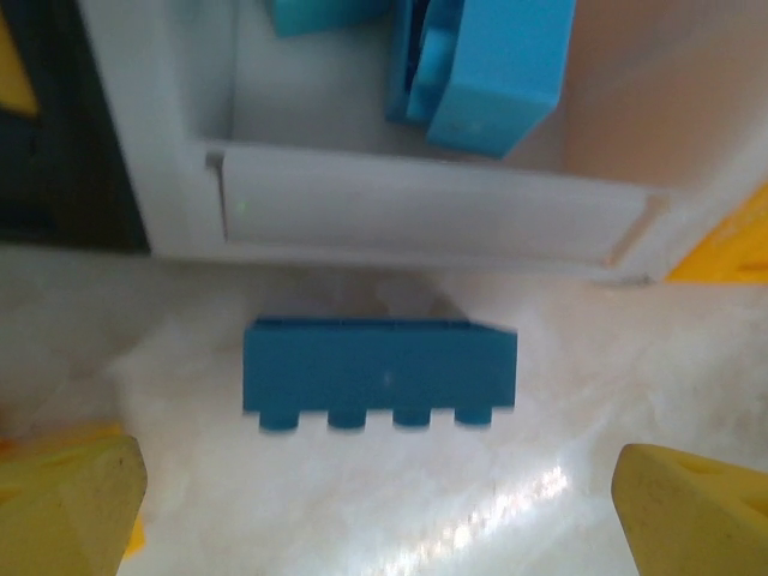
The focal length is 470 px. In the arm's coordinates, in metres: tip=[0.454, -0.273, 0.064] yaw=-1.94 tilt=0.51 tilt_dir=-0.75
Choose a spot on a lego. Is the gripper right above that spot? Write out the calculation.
Lego: at (340, 366)
Where the gripper would land: (364, 438)
Error right in the image ≈ -0.007 m
Error up in the image ≈ 0.018 m
Image right, in the arm's axes = (cos(yaw), sin(yaw)) = (cos(-1.94), sin(-1.94)) = (-0.361, -0.933)
Image up, in the arm's axes = (-sin(yaw), cos(yaw)) = (0.933, -0.361)
Move = error right × image right + error up × image up = -0.007 × (-0.361, -0.933) + 0.018 × (0.933, -0.361) = (0.019, 0.000) m
Goal = tip + move = (0.454, -0.273) + (0.019, 0.000) = (0.473, -0.273) m
Length of the move = √(0.019² + 0.000²) = 0.019 m
Lined up (within 0.02 m)? 0.019 < 0.02, so yes
